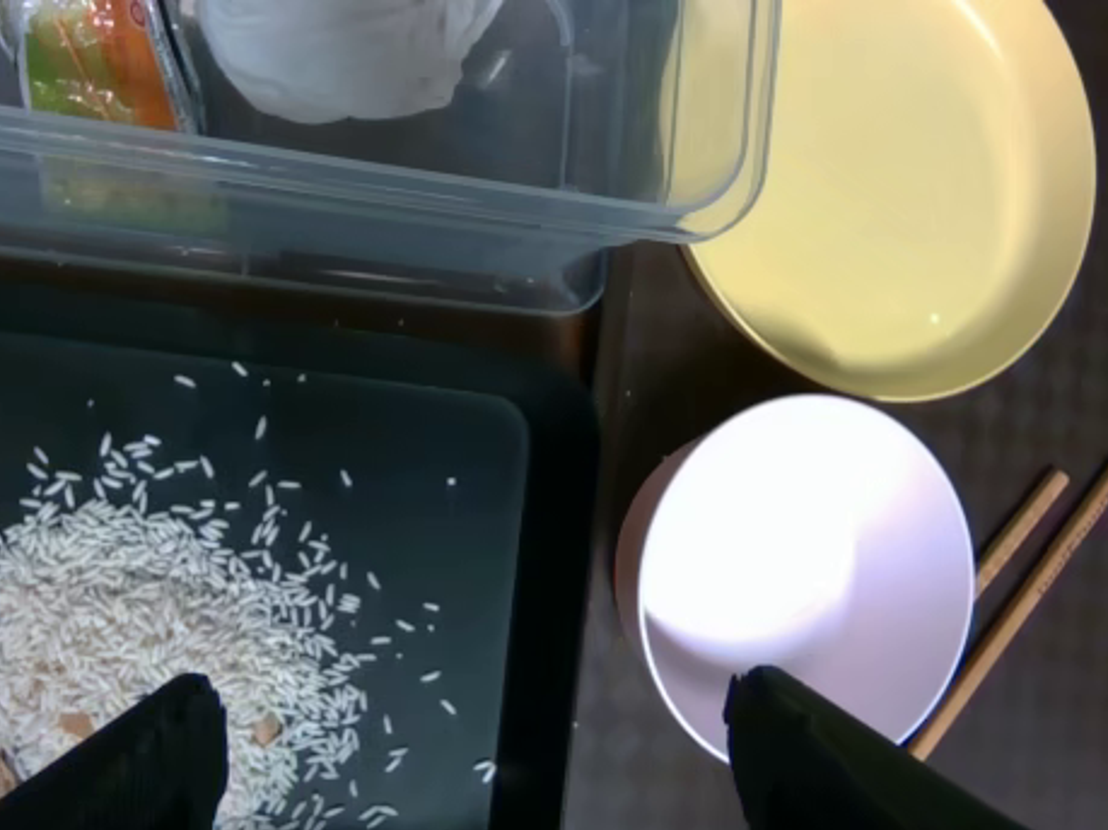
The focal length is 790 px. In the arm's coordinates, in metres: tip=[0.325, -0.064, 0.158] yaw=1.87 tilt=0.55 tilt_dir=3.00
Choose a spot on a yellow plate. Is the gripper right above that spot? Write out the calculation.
Yellow plate: at (889, 273)
Going straight down, the gripper lands at: (338, 557)
Error right in the image ≈ 0.209 m
Error up in the image ≈ 0.105 m
Image right, in the arm's axes = (cos(yaw), sin(yaw)) = (cos(1.87), sin(1.87)) = (-0.295, 0.956)
Image up, in the arm's axes = (-sin(yaw), cos(yaw)) = (-0.956, -0.295)
Move = error right · image right + error up · image up = 0.209 · (-0.295, 0.956) + 0.105 · (-0.956, -0.295) = (-0.162, 0.169) m
Target = tip + move = (0.325, -0.064) + (-0.162, 0.169) = (0.163, 0.105) m
Length of the move = √((-0.162)² + 0.169²) = 0.234 m
Lined up (within 0.02 m)? 0.234 ≥ 0.02, so no
